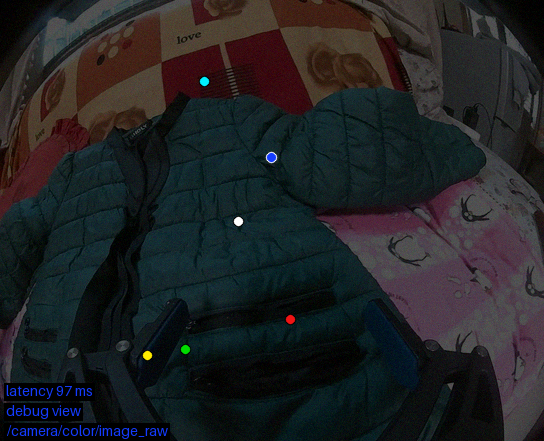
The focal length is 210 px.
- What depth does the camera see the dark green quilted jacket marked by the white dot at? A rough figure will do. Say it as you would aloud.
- twenty-four centimetres
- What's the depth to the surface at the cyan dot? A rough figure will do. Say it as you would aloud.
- thirty-one centimetres
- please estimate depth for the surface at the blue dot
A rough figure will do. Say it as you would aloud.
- twenty-six centimetres
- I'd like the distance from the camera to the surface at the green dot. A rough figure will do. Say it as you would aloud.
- twelve centimetres
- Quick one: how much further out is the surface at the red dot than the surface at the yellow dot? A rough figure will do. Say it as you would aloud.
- seven centimetres
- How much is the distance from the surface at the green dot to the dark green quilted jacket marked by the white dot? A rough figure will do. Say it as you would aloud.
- fifteen centimetres
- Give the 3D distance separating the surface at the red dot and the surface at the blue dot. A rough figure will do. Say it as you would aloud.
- twenty-one centimetres
